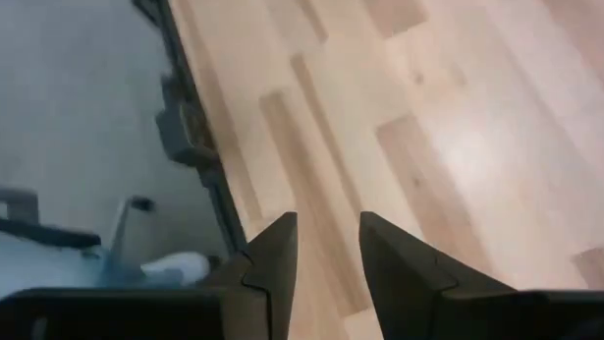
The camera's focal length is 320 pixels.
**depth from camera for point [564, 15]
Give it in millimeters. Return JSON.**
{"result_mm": 274}

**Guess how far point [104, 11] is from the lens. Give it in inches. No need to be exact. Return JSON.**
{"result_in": 63}

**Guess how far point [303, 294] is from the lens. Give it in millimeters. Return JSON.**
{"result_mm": 270}

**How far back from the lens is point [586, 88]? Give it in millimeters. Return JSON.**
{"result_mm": 259}

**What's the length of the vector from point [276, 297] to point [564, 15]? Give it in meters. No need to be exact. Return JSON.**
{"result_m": 0.35}

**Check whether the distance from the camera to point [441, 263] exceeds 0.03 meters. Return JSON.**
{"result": true}

